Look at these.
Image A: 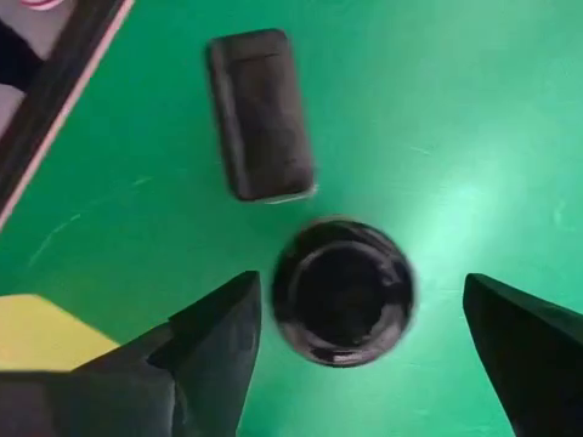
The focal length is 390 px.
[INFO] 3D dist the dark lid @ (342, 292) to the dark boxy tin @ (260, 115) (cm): 6.6
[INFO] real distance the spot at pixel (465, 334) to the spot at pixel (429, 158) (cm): 10.3
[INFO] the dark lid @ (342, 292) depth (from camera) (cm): 11.4
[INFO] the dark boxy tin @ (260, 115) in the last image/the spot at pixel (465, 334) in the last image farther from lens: spot at pixel (465, 334) in the last image
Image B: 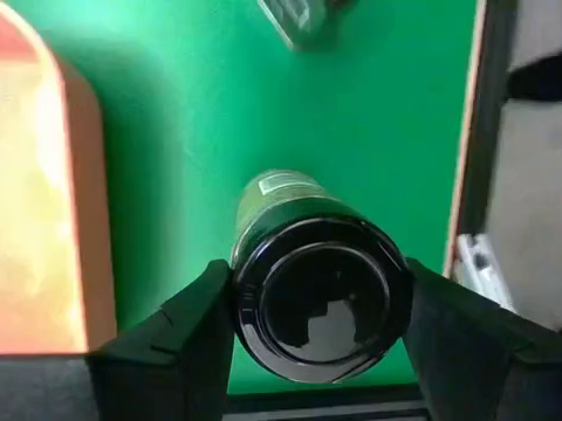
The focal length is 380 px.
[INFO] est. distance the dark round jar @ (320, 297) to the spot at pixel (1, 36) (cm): 17.4
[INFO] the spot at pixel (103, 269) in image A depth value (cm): 22.5
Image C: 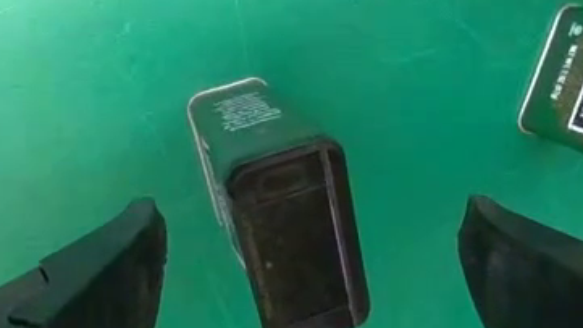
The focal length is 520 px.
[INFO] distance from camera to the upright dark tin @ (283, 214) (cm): 13.3
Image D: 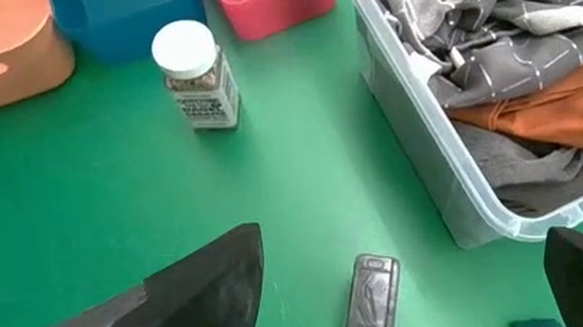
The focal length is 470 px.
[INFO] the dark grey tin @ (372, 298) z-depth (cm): 30.5
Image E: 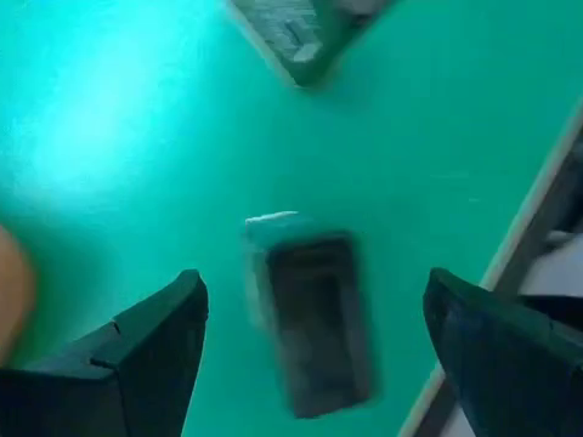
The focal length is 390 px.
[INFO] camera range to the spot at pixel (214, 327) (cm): 20.0
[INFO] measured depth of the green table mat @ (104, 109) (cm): 17.9
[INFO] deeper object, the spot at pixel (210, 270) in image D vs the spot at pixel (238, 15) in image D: spot at pixel (238, 15) in image D
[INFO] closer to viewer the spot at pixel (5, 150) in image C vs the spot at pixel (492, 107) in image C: spot at pixel (5, 150) in image C
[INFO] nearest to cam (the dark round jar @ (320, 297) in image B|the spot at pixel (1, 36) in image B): dark round jar @ (320, 297) in image B
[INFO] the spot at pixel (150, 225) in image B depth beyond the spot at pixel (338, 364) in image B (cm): 13.5
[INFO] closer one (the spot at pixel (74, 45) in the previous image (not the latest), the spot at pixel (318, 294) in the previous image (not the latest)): spot at pixel (318, 294) in the previous image (not the latest)
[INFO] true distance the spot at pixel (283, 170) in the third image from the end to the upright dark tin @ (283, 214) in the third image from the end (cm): 1.1
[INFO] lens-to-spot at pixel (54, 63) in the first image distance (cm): 22.2
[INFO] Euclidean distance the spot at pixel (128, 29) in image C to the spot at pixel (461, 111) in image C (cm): 14.6
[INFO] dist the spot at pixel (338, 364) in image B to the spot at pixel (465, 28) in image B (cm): 21.0
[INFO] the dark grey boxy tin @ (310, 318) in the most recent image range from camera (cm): 11.8
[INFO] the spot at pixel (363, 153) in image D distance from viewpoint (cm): 43.7
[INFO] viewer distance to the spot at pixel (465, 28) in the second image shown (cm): 21.5
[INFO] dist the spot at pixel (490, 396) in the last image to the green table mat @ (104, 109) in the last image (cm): 18.3
